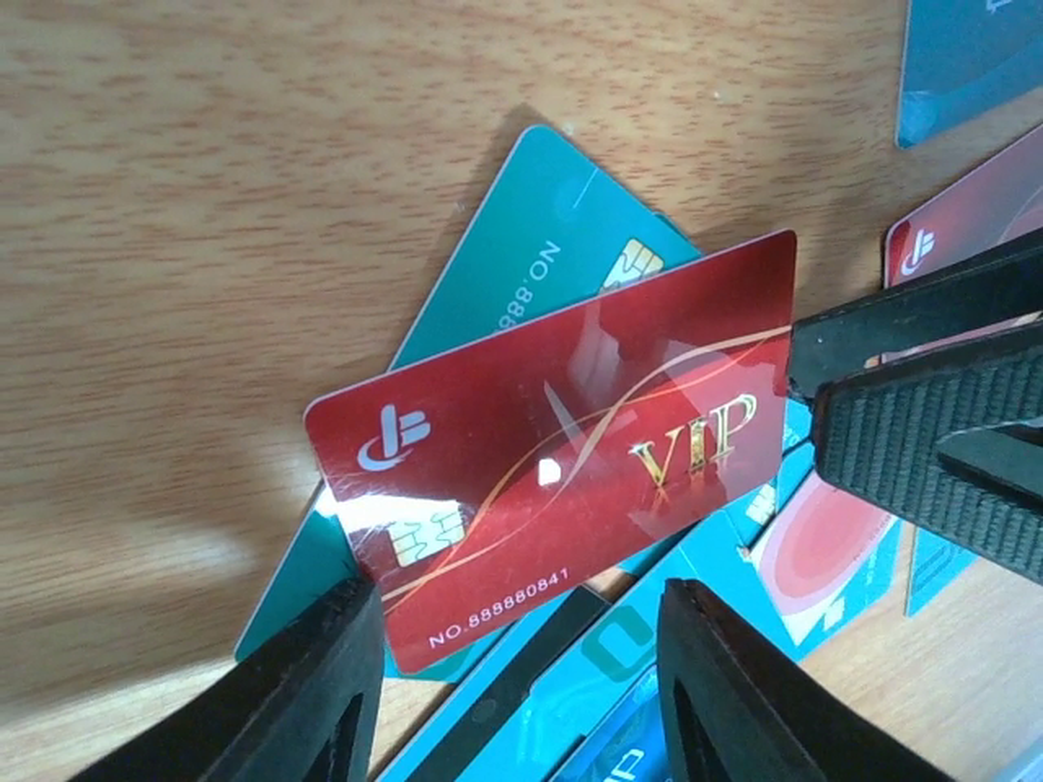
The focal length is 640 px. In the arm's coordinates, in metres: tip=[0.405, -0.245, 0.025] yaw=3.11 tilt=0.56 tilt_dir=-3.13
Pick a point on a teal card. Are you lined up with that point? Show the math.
Teal card: pixel (559, 235)
Spot straight below the gripper: (483, 567)
Offset right in the image ≈ 0.013 m
Offset up in the image ≈ 0.052 m
Image right, in the arm's axes = (cos(yaw), sin(yaw)) = (cos(3.11), sin(3.11)) = (-1.000, 0.032)
Image up, in the arm's axes = (-sin(yaw), cos(yaw)) = (-0.032, -1.000)
Move = offset right × image right + offset up × image up = 0.013 × (-1.000, 0.032) + 0.052 × (-0.032, -1.000) = (-0.015, -0.052) m
Goal = tip + move = (0.405, -0.245) + (-0.015, -0.052) = (0.390, -0.297) m
Length of the move = √((-0.015)² + (-0.052)²) = 0.054 m
Lined up (within 0.02 m)? 0.054 ≥ 0.02, so no
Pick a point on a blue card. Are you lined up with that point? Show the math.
Blue card: pixel (972, 49)
Spot straight below the gripper: (483, 567)
Offset right in the image ≈ 0.105 m
Offset up in the image ≈ 0.078 m
Image right, in the arm's axes = (cos(yaw), sin(yaw)) = (cos(3.11), sin(3.11)) = (-1.000, 0.032)
Image up, in the arm's axes = (-sin(yaw), cos(yaw)) = (-0.032, -1.000)
Move = offset right × image right + offset up × image up = 0.105 × (-1.000, 0.032) + 0.078 × (-0.032, -1.000) = (-0.107, -0.075) m
Goal = tip + move = (0.405, -0.245) + (-0.107, -0.075) = (0.298, -0.320) m
Length of the move = √((-0.107)² + (-0.075)²) = 0.131 m
Lined up (within 0.02 m)? 0.131 ≥ 0.02, so no
